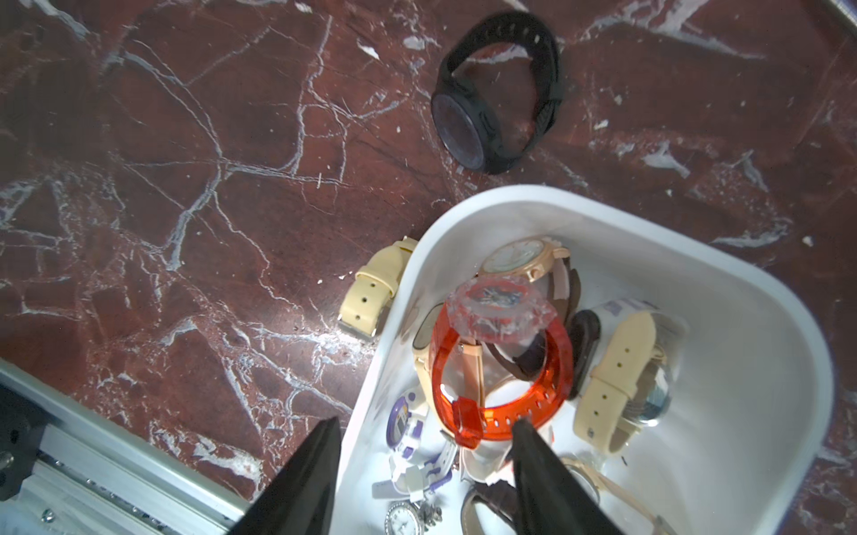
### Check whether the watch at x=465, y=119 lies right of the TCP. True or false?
True

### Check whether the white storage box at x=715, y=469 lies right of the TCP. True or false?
True

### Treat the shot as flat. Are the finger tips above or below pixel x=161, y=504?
Above.

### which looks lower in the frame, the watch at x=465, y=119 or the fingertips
The fingertips.

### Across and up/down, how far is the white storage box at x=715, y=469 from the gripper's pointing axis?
13 cm right and 5 cm down.

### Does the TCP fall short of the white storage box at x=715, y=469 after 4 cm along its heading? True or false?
False

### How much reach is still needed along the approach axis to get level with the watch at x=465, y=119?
Approx. 9 cm.

